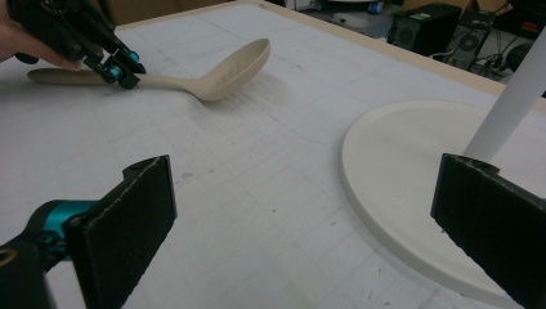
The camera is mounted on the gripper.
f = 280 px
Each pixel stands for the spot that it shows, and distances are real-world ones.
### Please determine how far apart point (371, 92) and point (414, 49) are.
1367 mm

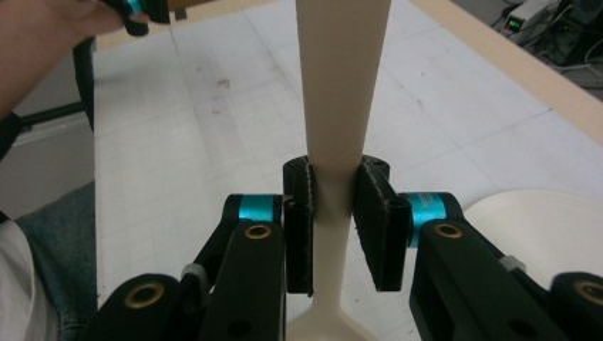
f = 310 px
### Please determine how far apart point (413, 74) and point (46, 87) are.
1691 mm

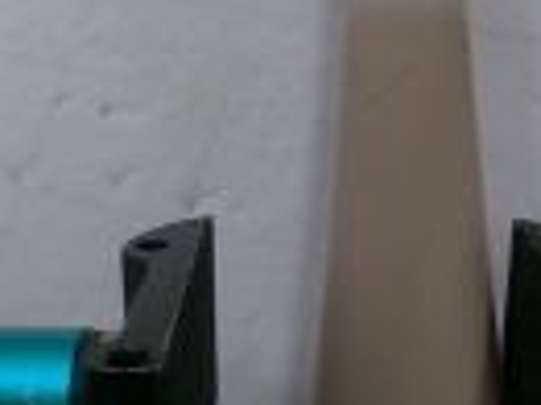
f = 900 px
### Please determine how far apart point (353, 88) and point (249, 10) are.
33 mm

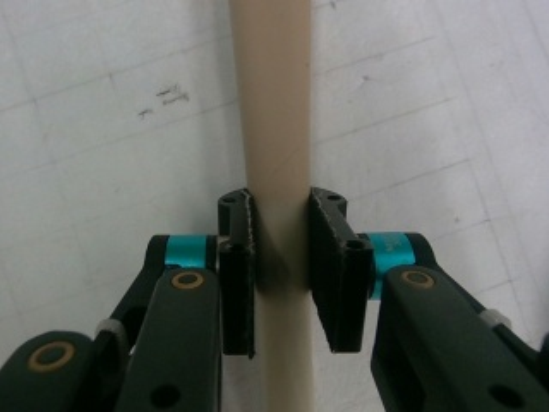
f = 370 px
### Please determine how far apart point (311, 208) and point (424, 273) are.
30 mm

